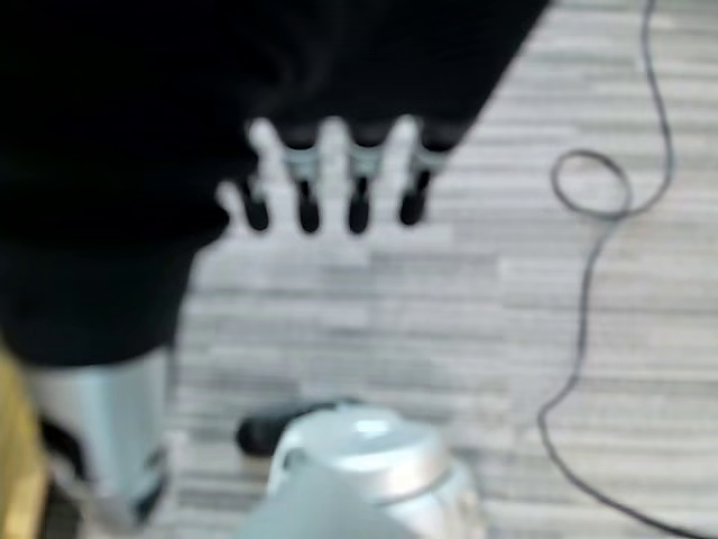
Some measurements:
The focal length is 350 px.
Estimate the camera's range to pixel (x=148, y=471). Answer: About 11 cm
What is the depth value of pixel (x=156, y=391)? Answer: About 10 cm
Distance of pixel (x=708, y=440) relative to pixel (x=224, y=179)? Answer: About 73 cm
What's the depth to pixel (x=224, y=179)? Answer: About 7 cm
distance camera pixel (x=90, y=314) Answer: About 7 cm
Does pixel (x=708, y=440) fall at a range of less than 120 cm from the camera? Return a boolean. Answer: True
